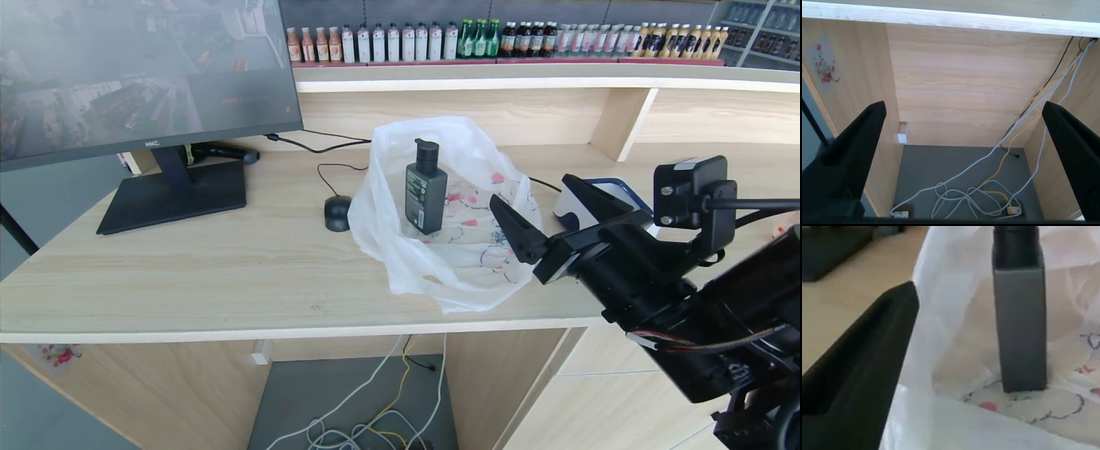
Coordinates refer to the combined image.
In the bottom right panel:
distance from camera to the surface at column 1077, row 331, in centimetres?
Around 35.6 cm.
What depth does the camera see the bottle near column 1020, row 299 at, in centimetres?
26.3 cm or so.
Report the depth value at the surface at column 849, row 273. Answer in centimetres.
Around 55.2 cm.
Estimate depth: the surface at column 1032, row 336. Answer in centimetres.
Estimated at 27.7 cm.
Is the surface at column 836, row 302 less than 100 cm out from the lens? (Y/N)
Y
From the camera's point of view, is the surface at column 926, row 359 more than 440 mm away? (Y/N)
N
